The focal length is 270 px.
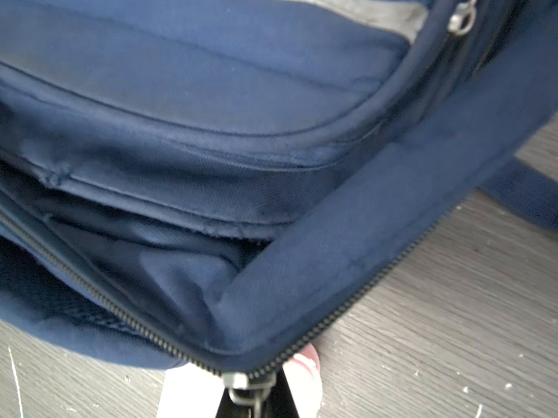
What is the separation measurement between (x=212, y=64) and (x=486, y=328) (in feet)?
0.624

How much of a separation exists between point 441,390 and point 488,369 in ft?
0.089

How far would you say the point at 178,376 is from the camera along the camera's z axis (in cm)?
15.1

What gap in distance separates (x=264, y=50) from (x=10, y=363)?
0.296 meters

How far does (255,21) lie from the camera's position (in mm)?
90

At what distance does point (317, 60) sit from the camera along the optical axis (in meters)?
0.087

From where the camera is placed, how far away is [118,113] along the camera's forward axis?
96 millimetres

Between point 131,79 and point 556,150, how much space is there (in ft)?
0.702

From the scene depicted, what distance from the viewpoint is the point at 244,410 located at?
66 mm

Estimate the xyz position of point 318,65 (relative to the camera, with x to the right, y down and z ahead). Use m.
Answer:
(0.013, -0.043, 0.088)

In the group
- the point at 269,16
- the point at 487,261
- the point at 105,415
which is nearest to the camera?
the point at 269,16

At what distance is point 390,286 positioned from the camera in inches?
6.44

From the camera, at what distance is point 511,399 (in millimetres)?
155

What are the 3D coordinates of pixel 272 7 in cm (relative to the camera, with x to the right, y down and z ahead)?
(-0.2, -6.2, 8.8)

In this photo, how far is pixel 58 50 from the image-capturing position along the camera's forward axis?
103 millimetres

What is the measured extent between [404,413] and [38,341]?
0.886ft

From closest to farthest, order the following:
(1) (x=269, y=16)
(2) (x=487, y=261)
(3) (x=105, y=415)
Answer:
(1) (x=269, y=16), (2) (x=487, y=261), (3) (x=105, y=415)

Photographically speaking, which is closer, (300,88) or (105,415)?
(300,88)

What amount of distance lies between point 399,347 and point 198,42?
18.1cm

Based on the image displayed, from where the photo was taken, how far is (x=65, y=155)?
0.336 feet

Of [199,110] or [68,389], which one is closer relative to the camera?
[199,110]

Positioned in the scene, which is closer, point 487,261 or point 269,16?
point 269,16

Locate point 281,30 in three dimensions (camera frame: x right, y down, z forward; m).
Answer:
(0.000, -0.055, 0.088)
